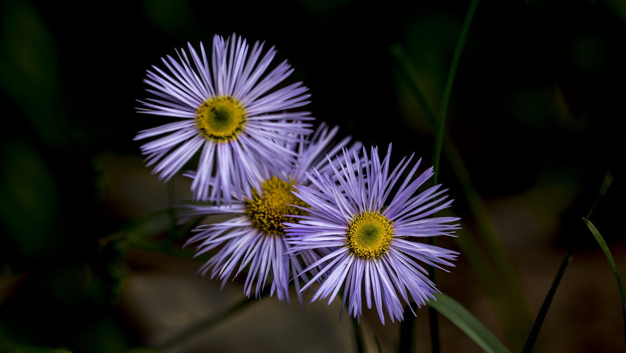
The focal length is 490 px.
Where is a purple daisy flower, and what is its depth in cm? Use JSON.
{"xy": [264, 224], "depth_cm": 9.9}
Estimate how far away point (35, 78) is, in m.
0.132
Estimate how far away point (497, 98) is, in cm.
16.7
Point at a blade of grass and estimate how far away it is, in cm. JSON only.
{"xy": [484, 227], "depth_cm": 12.7}
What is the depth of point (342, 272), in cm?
8.8
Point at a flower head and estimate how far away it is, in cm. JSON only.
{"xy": [372, 233], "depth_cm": 8.8}
